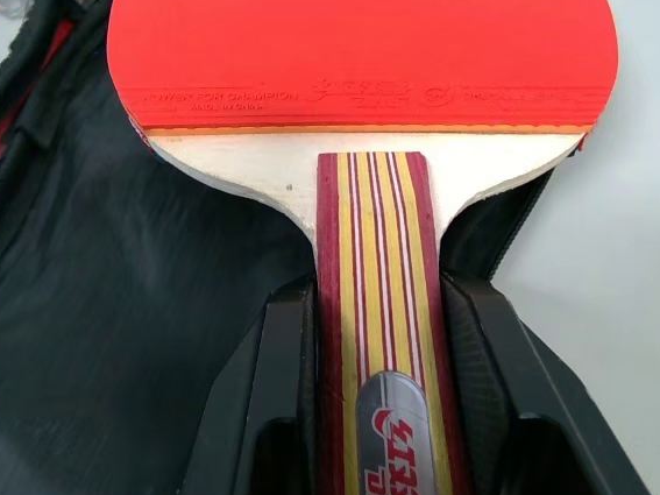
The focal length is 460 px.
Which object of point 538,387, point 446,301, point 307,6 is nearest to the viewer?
point 538,387

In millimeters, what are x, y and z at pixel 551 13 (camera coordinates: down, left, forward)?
(-63, -59, 122)

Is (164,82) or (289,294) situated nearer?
(289,294)

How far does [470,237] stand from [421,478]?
0.247ft

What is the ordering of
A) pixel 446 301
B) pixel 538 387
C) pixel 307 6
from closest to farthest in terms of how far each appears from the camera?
pixel 538 387 < pixel 446 301 < pixel 307 6

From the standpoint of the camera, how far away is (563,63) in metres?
0.118

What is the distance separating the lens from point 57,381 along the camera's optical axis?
0.115m

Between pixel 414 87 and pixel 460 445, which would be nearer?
pixel 460 445

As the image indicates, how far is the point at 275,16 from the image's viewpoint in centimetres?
12.1

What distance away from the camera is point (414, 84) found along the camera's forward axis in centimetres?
11.7

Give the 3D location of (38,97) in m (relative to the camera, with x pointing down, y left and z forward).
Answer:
(-0.050, 0.096, 0.151)

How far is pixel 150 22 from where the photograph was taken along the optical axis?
4.72 inches

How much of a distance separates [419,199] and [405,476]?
5.5 centimetres

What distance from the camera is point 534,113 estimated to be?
0.114 m

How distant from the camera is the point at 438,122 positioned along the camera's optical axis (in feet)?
0.372

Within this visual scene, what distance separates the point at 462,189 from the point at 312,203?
0.116 ft

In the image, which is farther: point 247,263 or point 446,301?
point 247,263

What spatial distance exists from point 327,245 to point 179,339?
55 mm

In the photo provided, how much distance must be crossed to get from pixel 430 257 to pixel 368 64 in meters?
0.057

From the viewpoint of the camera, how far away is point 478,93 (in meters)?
0.116

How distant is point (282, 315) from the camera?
74 millimetres

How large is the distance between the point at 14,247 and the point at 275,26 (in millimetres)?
97

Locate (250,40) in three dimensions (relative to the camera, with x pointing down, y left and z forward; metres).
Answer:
(-0.053, 0.020, 0.118)
